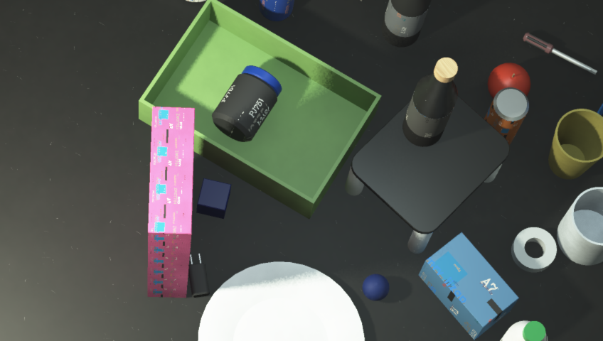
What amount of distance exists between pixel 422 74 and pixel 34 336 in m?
0.715

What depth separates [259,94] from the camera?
2816 mm

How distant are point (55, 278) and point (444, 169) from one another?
23.19 inches

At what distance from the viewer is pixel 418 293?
9.213 ft

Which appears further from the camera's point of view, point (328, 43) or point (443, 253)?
point (328, 43)

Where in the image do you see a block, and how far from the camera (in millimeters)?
(213, 198), 2787 millimeters

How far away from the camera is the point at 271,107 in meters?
2.842

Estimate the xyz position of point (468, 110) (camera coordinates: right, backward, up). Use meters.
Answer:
(0.246, -2.792, 0.088)

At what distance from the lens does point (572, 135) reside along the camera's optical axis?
9.431 feet

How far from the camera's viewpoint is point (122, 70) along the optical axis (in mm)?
2887

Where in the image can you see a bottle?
[431,104]

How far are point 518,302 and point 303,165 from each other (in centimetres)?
38.1

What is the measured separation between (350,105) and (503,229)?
29.8cm

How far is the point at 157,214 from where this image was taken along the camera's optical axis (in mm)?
2486

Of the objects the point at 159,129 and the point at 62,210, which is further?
the point at 62,210

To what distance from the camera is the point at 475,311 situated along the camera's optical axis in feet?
8.942

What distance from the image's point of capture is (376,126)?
2890mm

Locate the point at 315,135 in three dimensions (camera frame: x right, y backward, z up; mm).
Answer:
(21, -2874, 53)

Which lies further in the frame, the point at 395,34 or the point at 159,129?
the point at 395,34
